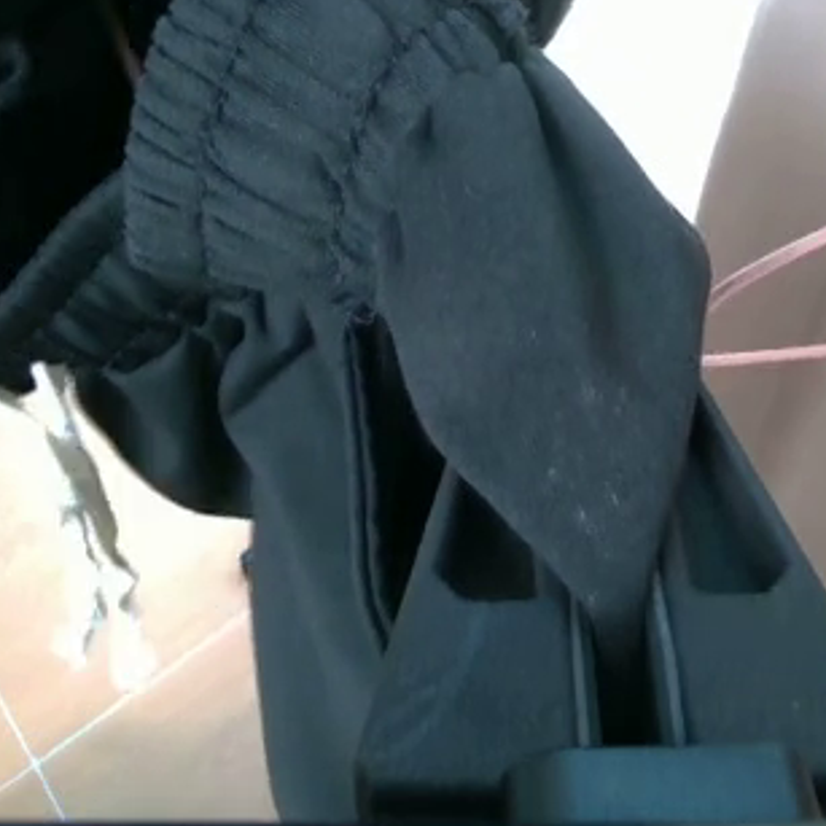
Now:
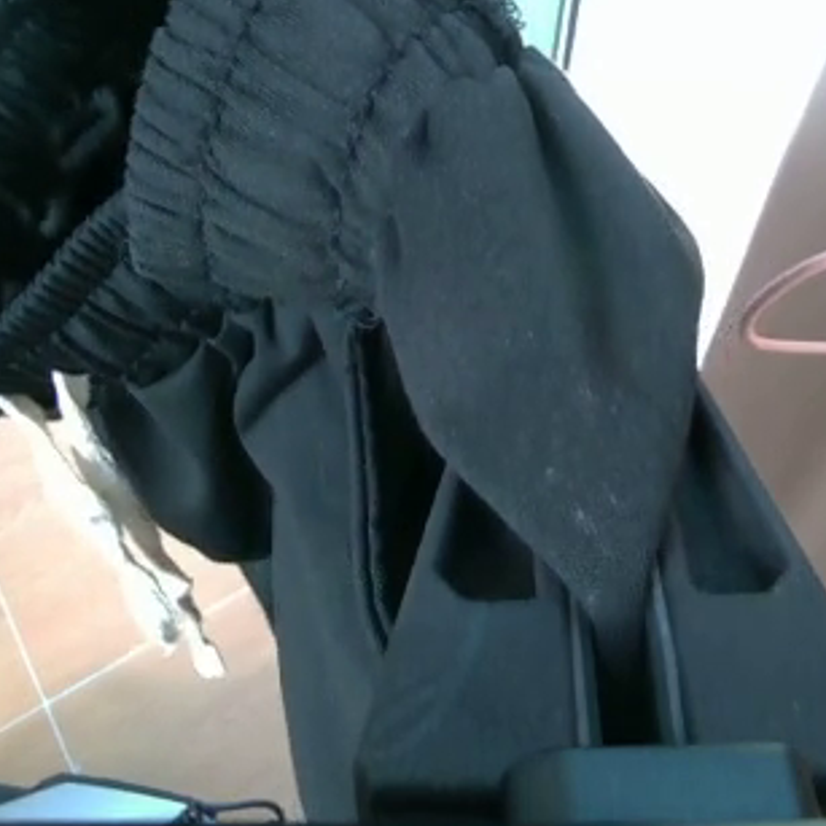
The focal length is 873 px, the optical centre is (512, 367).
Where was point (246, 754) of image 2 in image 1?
[244, 793]
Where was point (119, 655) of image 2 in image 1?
[104, 708]
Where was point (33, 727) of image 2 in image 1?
[22, 790]
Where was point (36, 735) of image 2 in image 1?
[25, 798]
